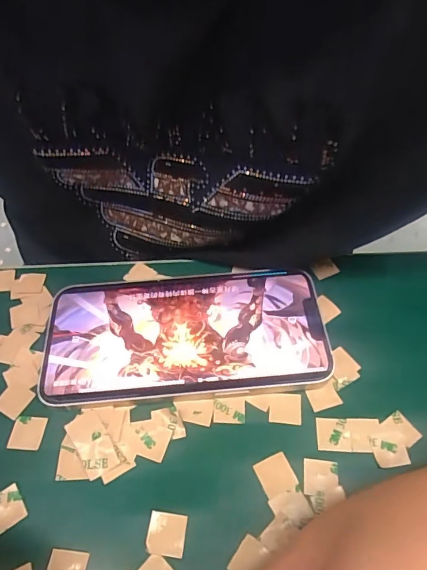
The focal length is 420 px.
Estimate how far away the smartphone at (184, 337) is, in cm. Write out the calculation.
Edges: (44, 350), (324, 324)
Actual size across the view: about 14.9 cm
Size in the image = sqrt((324 - 44)^2 + (350 - 324)^2) = 281 px
Distance = focal length * actual size / size in the image = 420 * 14.9 / 281 = 22.3 cm
